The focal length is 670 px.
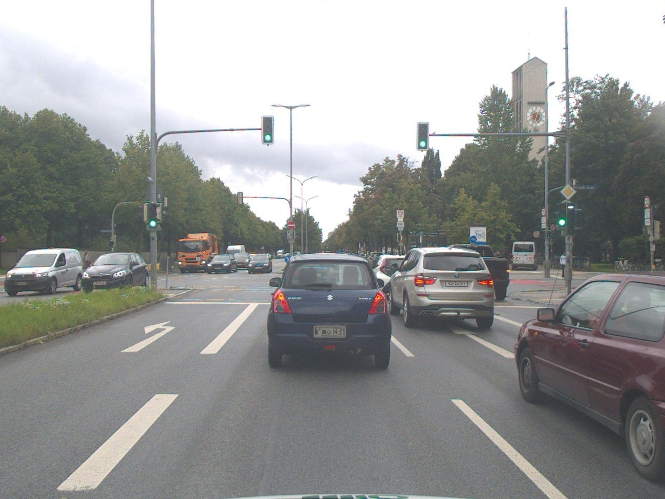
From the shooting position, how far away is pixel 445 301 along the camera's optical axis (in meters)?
13.3

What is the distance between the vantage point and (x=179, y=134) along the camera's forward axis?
24.0m

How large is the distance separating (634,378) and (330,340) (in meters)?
4.18

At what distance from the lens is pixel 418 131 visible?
24193 mm

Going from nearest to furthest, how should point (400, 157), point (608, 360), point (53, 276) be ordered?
point (608, 360)
point (53, 276)
point (400, 157)

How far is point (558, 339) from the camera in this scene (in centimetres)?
635

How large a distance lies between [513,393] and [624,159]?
5363cm

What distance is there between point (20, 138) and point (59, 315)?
5483 cm

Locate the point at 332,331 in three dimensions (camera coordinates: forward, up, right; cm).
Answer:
(854, -99, 0)

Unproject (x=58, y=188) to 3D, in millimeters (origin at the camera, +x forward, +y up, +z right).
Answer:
(61057, 5374, -25098)

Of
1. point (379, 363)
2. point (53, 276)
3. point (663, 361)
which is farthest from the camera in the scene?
point (53, 276)

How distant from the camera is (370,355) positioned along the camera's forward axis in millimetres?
9036

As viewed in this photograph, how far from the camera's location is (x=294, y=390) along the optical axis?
27.4 feet

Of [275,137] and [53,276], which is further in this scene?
[53,276]

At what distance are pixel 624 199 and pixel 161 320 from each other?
51362 mm

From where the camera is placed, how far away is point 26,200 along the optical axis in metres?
58.3

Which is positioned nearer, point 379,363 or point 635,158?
point 379,363

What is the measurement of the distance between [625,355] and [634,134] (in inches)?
2326

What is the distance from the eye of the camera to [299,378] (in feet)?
27.3

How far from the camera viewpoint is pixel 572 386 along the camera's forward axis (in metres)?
6.13

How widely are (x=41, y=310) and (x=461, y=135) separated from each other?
1670cm

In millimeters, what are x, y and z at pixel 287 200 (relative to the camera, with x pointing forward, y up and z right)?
(53202, 3687, -3571)

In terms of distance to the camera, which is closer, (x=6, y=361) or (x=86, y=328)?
(x=6, y=361)
